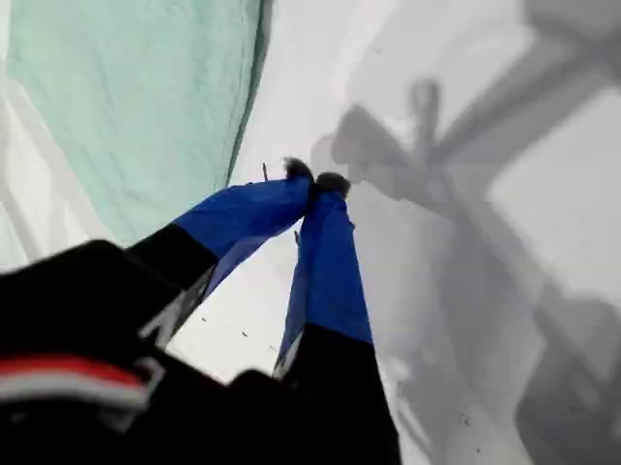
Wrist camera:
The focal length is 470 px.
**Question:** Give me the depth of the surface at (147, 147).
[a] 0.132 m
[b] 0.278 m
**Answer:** b

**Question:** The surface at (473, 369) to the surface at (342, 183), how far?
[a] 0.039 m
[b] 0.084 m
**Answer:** b

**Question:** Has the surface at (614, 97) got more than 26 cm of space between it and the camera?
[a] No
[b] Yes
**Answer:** a

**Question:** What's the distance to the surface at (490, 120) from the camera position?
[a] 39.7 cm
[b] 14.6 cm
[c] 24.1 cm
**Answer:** b

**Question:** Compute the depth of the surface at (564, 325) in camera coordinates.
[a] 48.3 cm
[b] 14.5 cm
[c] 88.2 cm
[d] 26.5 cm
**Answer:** b

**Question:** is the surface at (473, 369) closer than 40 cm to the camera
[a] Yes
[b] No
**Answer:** a

